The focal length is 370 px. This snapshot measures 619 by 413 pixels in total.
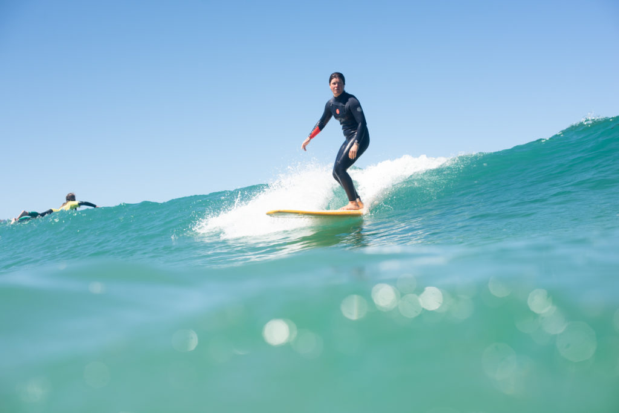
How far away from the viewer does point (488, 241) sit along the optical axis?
3414 mm

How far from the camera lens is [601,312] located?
5.26 ft

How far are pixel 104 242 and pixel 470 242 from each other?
27.3ft

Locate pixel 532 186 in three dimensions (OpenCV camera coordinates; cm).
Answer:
(394, -35, 655)

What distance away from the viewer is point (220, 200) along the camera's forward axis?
512 inches

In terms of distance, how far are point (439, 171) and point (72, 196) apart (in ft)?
48.2

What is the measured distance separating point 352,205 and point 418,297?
480cm

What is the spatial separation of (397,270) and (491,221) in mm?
2560

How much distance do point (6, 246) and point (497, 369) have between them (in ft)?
45.9

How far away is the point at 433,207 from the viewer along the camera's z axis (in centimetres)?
649

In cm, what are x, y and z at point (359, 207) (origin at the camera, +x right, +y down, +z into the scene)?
(93, 2, 681)

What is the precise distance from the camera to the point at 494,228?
13.5 feet

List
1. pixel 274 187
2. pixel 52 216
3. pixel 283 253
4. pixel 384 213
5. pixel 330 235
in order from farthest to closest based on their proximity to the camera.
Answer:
1. pixel 52 216
2. pixel 274 187
3. pixel 384 213
4. pixel 330 235
5. pixel 283 253

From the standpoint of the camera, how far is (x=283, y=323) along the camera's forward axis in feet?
5.99

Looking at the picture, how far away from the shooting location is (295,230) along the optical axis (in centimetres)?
614

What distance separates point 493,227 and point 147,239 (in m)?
6.84

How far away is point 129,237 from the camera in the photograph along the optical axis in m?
8.77

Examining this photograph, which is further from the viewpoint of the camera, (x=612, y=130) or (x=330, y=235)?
(x=612, y=130)

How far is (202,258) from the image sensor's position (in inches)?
185

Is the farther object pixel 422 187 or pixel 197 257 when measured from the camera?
pixel 422 187

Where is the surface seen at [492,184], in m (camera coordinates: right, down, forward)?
(3.65, -0.44, 7.37)

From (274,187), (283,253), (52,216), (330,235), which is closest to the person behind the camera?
(283,253)

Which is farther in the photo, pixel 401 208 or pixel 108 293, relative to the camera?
pixel 401 208
